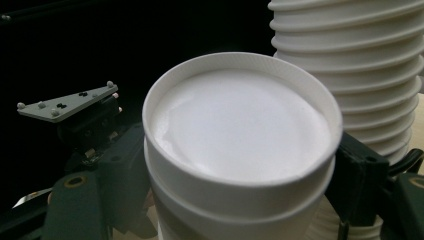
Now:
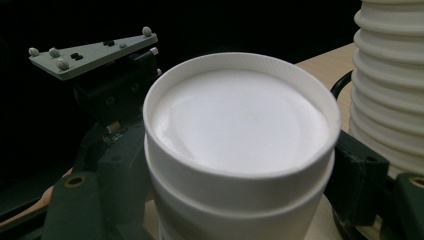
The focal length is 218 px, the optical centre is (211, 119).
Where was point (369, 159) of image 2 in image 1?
on the gripper
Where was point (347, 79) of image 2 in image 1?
hidden
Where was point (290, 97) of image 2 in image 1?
moved
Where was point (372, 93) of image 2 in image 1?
hidden
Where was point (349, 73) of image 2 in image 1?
hidden
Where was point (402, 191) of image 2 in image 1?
on the gripper
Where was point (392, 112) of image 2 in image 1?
hidden
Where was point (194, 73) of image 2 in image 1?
moved
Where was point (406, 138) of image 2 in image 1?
hidden
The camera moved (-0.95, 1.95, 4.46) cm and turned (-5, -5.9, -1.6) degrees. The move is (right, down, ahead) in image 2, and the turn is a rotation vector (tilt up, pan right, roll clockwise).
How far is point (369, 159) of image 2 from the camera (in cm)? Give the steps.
In image 1: it moves with the camera, so can't triangulate
Estimated depth ≈ 7.0 cm
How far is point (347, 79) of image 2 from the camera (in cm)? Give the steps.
In image 1: hidden, so can't triangulate
Estimated depth ≈ 16.1 cm
